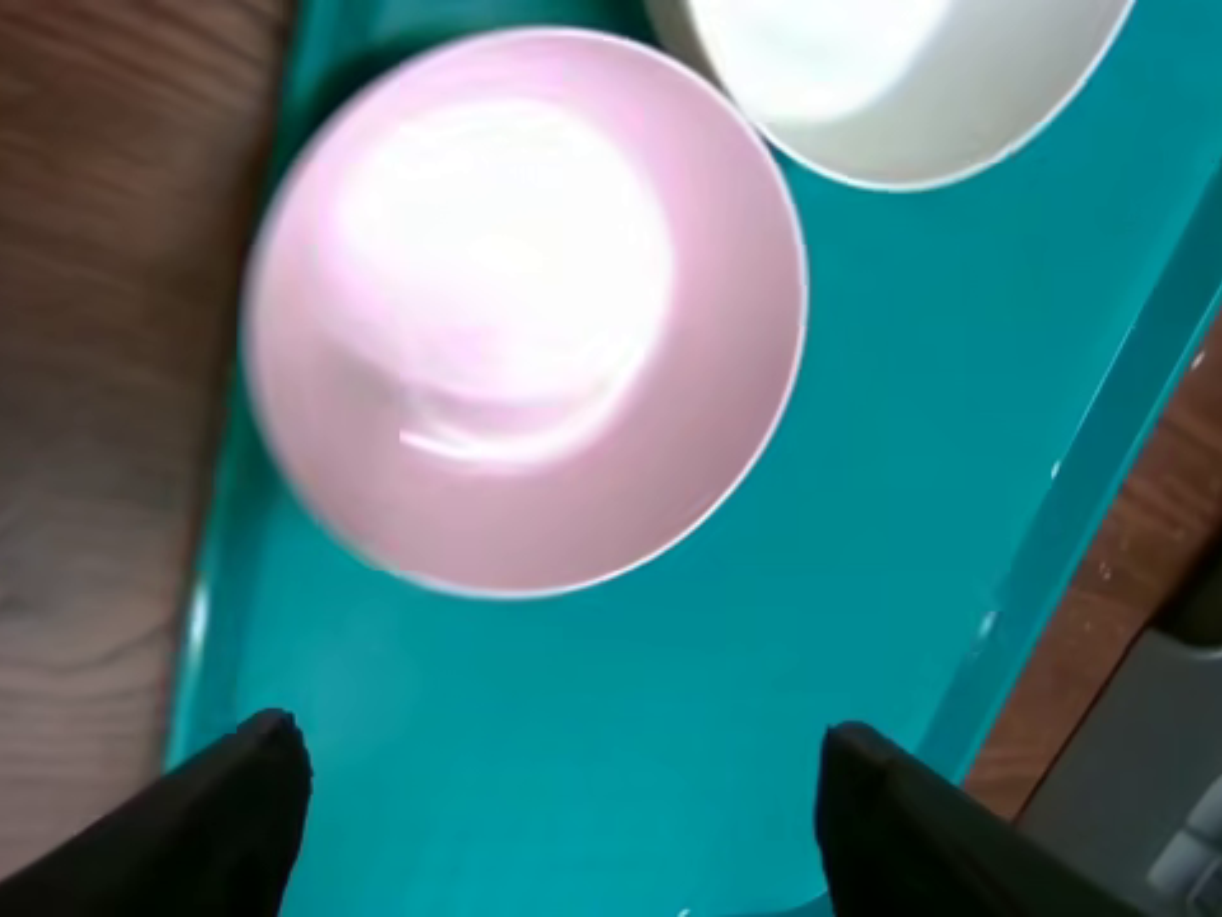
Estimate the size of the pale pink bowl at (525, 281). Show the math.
Physical span ~ 11.6 cm
Edges: (319, 518), (729, 107)
Span in pixels = sqrt((729 - 319)**2 + (518 - 107)**2) = 581 px
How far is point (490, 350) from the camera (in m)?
0.210
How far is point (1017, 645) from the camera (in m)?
0.325
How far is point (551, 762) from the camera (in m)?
0.283
